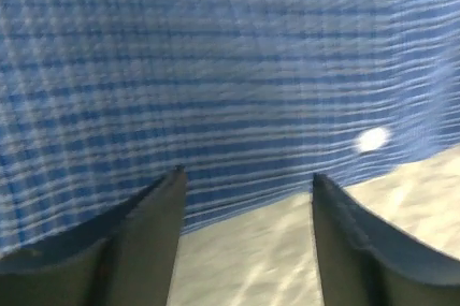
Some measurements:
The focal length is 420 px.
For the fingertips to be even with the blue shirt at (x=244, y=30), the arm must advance 6.8 cm.
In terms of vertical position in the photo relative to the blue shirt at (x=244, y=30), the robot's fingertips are further down.
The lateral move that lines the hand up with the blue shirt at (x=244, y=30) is 0.3 cm to the left.
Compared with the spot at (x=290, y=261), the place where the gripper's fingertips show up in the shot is higher.
